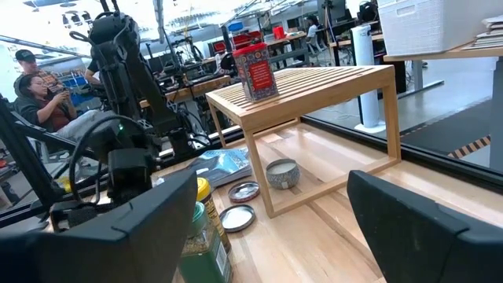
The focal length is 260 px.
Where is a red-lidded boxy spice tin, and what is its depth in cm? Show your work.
Position in the image: (250, 56)
Opposite edges: (240, 77), (270, 68)
Apparent span = √((270 - 240)² + (77 - 68)²) = 31 px
True span ≈ 4.9 cm
Depth = focal length · true span / apparent span = 260 · 4.9 / 31 = 41.1 cm
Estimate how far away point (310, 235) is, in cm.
33.6
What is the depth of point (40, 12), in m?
3.585
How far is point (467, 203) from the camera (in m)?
0.314
